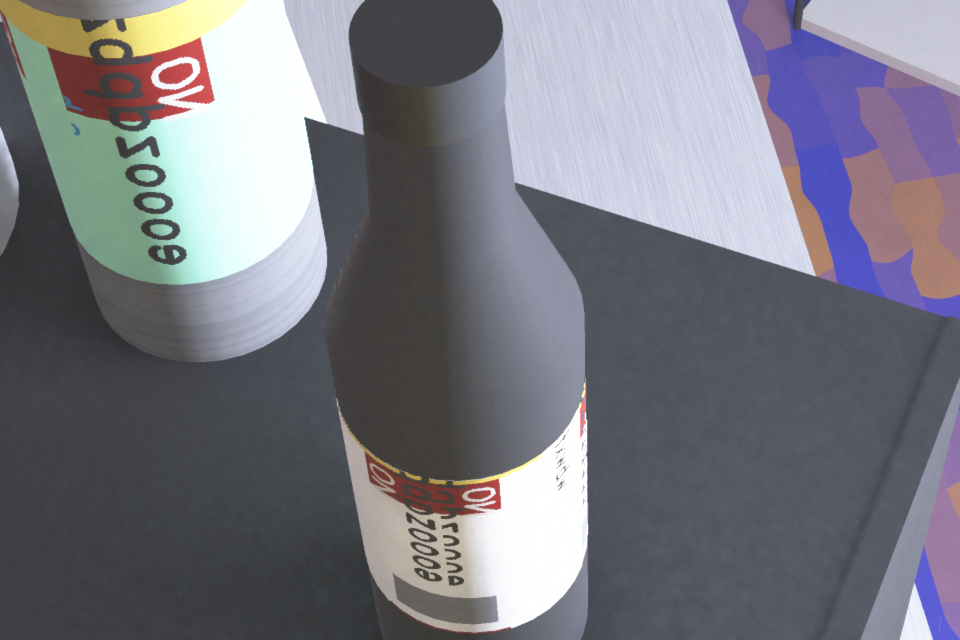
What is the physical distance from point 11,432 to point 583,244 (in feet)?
0.62

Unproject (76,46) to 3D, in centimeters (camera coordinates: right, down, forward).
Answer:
(-10.4, -7.1, 52.0)

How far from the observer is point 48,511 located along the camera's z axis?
1.971ft

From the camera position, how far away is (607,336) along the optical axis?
62.9 cm

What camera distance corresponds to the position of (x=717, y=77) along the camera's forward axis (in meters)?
1.42

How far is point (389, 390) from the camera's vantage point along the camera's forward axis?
44.5 cm

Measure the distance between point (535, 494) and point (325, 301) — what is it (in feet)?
0.59

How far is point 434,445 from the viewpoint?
0.45 meters

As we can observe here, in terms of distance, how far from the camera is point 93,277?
62.2 centimetres

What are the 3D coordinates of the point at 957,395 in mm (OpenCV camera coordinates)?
(150, 24, 632)

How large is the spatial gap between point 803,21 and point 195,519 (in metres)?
2.02

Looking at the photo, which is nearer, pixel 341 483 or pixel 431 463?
pixel 431 463

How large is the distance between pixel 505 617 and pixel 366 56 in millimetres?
187

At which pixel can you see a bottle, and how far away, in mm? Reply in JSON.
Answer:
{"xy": [457, 347], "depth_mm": 435}

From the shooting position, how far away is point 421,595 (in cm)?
51.5

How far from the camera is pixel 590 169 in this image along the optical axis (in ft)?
4.51

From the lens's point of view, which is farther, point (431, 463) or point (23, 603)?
point (23, 603)
